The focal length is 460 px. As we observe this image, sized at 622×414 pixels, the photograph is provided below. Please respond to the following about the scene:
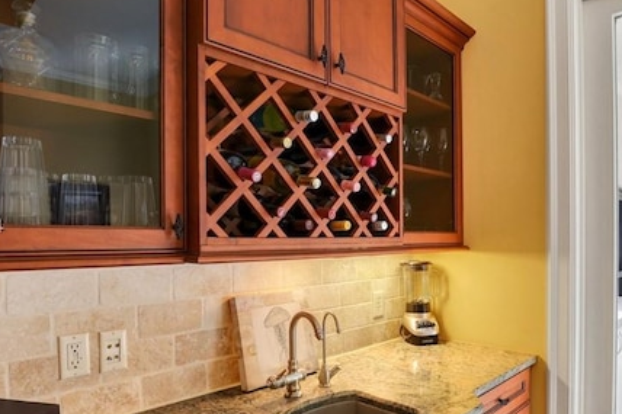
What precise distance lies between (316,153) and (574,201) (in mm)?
1078

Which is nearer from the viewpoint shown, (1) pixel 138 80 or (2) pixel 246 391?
(1) pixel 138 80

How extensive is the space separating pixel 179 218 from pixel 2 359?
1.69 feet

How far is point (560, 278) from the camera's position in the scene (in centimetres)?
172

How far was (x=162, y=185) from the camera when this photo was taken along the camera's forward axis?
1.09 metres

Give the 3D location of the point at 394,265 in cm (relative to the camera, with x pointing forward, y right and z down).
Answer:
(208, 39, 27)

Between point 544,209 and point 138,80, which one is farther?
point 544,209

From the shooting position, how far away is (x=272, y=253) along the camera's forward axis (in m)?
1.22

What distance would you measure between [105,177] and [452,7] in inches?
69.4

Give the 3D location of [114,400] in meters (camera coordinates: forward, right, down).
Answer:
(1.26, -0.51, 0.51)

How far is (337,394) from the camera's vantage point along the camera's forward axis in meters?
1.44

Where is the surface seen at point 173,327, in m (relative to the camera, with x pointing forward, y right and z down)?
(1.37, -0.39, 0.35)

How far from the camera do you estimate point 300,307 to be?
1.65 meters

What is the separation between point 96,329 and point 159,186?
0.44m

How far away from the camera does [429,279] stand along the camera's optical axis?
214cm

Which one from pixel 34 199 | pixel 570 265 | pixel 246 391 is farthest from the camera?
pixel 570 265

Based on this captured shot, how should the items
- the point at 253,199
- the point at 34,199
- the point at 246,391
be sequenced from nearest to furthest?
the point at 34,199
the point at 253,199
the point at 246,391

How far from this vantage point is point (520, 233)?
1.85 meters

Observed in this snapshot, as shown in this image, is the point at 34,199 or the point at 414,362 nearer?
the point at 34,199

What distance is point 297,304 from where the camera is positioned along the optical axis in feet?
5.36

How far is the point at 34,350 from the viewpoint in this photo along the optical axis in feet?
3.79

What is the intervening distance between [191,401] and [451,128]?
1.49m

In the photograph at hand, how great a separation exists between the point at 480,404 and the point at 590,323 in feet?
2.36
